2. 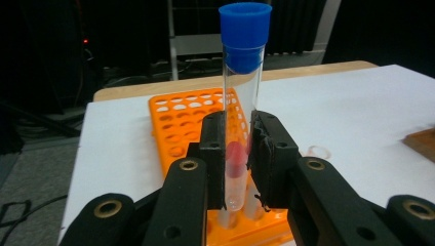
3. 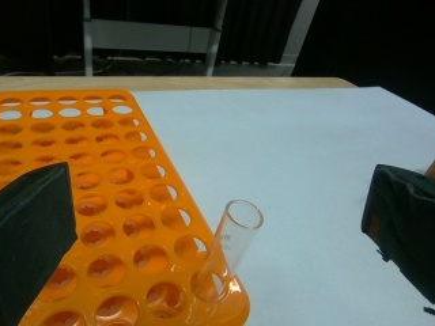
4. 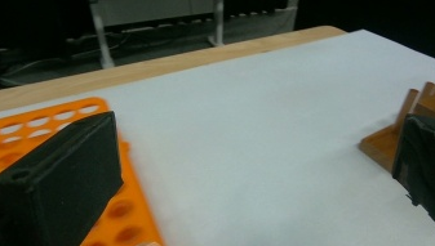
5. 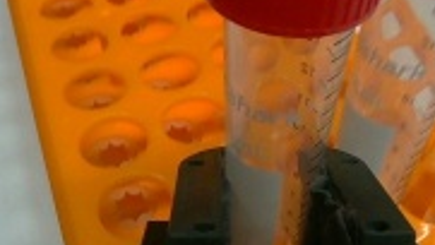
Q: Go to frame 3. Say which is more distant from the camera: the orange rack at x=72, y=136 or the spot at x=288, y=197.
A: The spot at x=288, y=197.
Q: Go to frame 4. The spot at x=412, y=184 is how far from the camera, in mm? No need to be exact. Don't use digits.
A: Seventy-six millimetres.
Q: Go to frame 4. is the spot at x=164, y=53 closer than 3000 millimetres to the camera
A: Yes.
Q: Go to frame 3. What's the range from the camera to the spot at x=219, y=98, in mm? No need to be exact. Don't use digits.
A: Four hundred forty-eight millimetres.
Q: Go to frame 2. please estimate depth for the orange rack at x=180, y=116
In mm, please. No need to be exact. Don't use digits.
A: Three hundred five millimetres.
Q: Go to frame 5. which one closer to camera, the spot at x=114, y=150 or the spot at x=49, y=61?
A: The spot at x=114, y=150.
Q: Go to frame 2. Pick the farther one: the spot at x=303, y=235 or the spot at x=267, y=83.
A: The spot at x=267, y=83.
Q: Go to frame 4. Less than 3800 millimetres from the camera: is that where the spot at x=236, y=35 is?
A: Yes.
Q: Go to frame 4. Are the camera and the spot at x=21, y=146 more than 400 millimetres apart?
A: No.
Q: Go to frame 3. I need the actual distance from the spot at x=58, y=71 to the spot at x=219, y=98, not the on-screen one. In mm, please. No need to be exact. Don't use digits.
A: One thousand seven hundred thirty-five millimetres.
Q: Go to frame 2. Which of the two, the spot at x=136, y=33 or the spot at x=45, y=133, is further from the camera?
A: The spot at x=136, y=33.
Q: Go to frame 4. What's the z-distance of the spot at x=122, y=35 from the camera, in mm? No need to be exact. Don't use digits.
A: Two thousand ninety-six millimetres.
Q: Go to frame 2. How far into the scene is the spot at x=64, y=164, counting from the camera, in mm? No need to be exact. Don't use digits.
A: One thousand one hundred forty-nine millimetres.
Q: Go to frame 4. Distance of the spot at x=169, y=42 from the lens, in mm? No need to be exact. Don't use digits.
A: Two thousand fifty millimetres.
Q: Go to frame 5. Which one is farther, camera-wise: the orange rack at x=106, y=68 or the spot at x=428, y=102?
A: The orange rack at x=106, y=68.
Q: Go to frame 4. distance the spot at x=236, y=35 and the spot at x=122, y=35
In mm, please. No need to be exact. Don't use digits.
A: Eight hundred sixty-eight millimetres.
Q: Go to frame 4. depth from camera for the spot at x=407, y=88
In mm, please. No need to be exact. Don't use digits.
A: Four hundred twenty-three millimetres.
